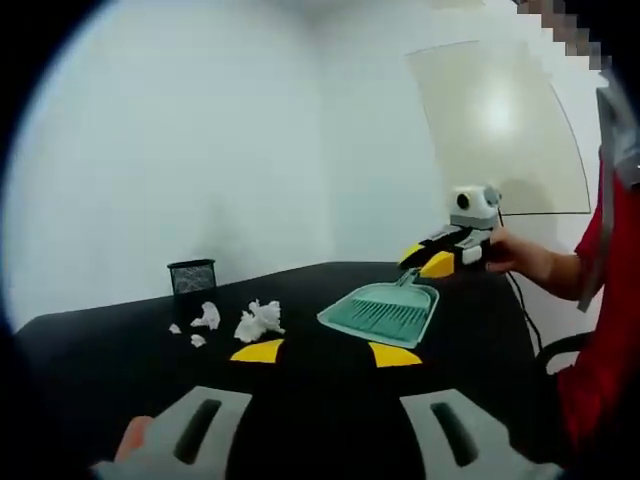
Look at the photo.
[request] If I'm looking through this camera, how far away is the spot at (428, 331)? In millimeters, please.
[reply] Around 212 mm.
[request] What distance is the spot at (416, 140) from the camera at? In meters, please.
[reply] The camera is 0.655 m from the spot at (416, 140).
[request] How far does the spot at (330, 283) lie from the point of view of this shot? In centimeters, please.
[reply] Its depth is about 51.6 cm.
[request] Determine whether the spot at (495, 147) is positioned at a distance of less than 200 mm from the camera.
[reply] No
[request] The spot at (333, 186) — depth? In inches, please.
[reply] Depth: 36.1 in.
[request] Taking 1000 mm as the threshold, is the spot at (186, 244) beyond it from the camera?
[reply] No
